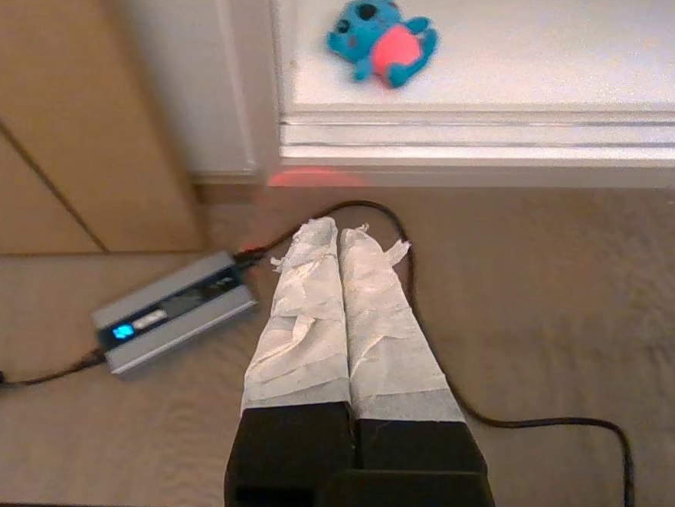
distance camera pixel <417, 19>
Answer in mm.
815

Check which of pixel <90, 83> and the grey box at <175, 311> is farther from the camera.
grey box at <175, 311>

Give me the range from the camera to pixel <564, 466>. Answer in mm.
681

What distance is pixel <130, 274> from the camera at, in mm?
757

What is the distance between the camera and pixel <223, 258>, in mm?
723

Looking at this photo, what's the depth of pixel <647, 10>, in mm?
934

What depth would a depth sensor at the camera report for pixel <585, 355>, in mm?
748

